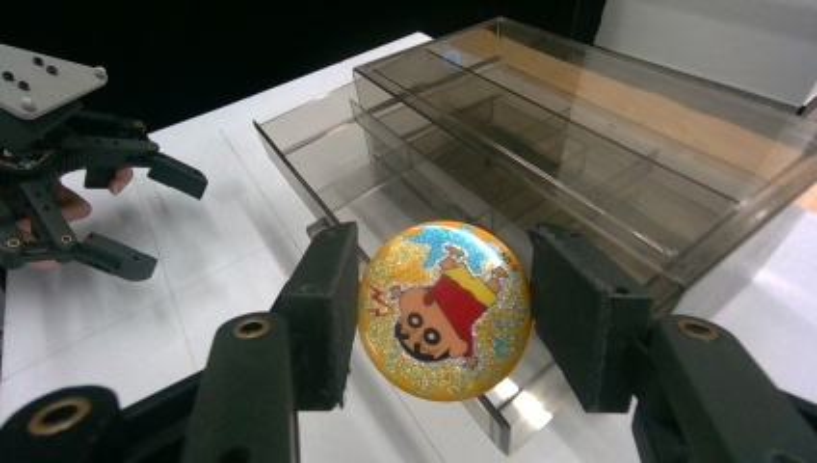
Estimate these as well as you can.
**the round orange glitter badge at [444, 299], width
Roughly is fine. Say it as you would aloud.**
four centimetres

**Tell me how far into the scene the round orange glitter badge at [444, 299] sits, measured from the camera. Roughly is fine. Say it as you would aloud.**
nine centimetres

